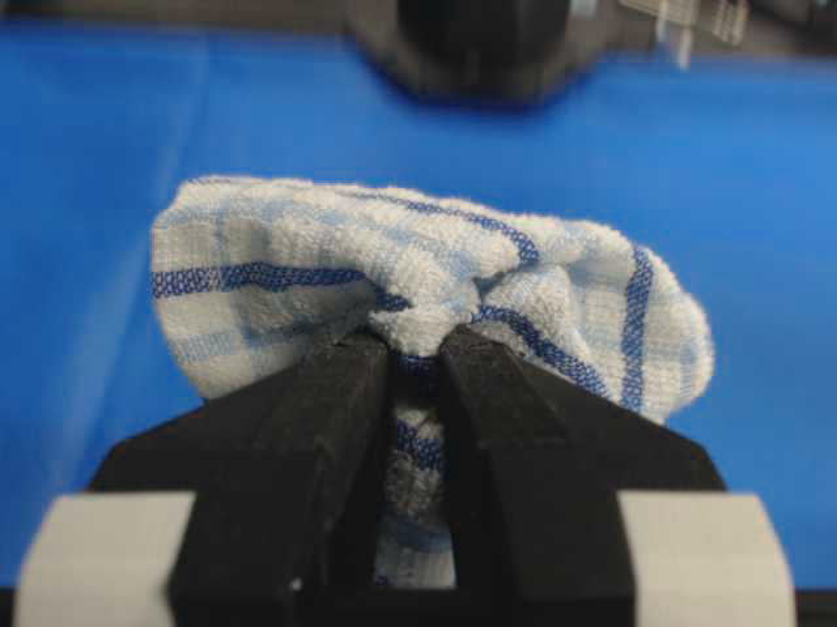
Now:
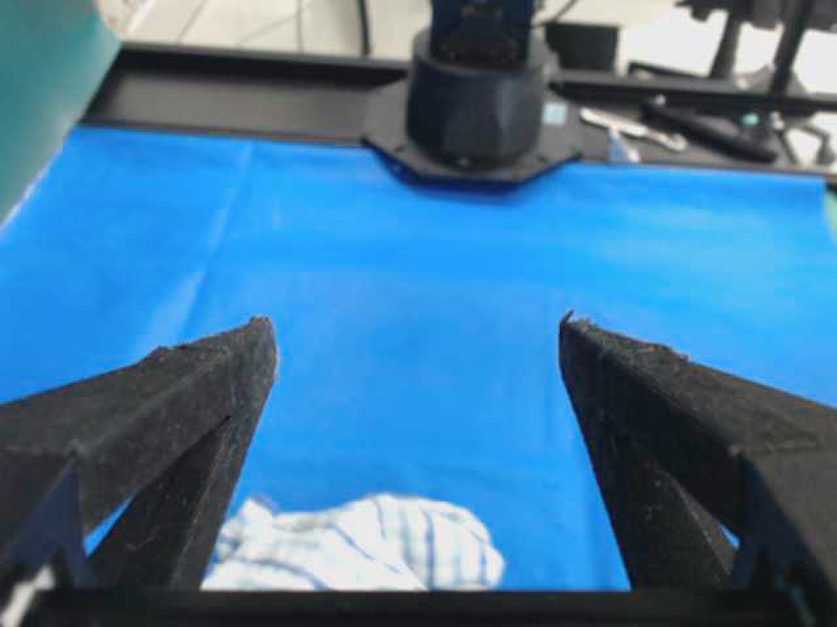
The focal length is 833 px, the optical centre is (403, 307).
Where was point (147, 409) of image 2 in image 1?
on the gripper
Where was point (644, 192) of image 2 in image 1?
[695, 105]
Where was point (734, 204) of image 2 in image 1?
[806, 121]
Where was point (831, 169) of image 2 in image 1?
out of view
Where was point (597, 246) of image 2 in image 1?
[638, 184]
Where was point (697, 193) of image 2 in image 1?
[761, 106]
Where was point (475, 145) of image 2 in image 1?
[486, 47]
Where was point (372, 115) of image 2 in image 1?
[356, 1]
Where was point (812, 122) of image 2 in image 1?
out of view
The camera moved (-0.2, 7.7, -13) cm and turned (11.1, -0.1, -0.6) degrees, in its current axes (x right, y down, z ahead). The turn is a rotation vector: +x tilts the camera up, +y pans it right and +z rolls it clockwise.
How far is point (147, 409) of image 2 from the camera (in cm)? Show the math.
Same point in image 1: it moves with the camera, so can't triangulate
Depth ≈ 10.9 cm
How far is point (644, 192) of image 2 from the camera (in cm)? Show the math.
Same point in image 1: (695, 105)
Lens distortion: small
Corrected for the turn = (695, 105) rotated by (-11.1, 0.1, 0.6) degrees = (690, 273)
Parallax in y = 273 - 192 = 81 px
Pixels from centre = 273 - 307 = -34 px
Depth = (focal length × move down - pixels from centre × move ahead) / parallax = (833 × 7.7 - (-34) × (-13)) / 81 = (6414.1 - 442) / 81 = 5972.1 / 81 = 73.7 cm
